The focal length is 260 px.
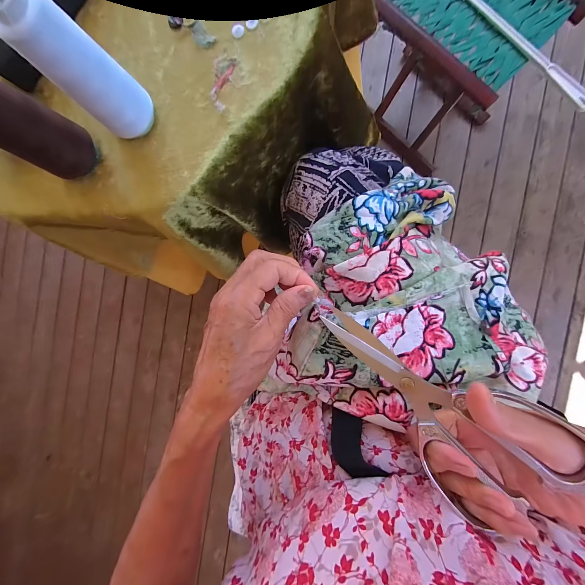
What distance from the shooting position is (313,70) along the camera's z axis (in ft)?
0.823

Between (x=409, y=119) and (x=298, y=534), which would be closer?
(x=298, y=534)

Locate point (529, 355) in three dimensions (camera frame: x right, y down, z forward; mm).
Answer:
(235, 63, 262)

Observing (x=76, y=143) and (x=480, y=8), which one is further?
(x=480, y=8)

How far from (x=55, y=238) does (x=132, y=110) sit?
207 millimetres

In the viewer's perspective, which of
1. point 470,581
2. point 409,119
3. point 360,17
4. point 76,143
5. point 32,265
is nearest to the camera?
point 470,581

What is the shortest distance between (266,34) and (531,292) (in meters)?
0.892

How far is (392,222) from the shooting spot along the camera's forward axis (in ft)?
0.843

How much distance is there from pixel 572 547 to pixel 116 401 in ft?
3.391

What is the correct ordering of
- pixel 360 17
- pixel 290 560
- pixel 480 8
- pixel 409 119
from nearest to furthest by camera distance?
pixel 290 560 → pixel 360 17 → pixel 480 8 → pixel 409 119

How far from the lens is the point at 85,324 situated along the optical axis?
0.869m

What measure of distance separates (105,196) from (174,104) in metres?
0.114

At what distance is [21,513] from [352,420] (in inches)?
51.20

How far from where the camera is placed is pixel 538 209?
726 millimetres

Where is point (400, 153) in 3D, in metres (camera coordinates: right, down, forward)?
(0.307, -0.395, 0.750)

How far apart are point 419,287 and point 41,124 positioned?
353 mm

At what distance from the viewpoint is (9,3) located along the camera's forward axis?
15.5cm

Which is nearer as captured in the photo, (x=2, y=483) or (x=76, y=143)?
(x=76, y=143)

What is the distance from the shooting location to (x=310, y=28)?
0.235 metres

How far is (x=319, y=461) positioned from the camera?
0.839 ft

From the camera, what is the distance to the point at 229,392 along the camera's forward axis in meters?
0.183

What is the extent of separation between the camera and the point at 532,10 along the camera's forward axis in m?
0.465

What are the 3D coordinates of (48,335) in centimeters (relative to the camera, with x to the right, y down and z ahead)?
(-80.9, 14.4, 87.3)
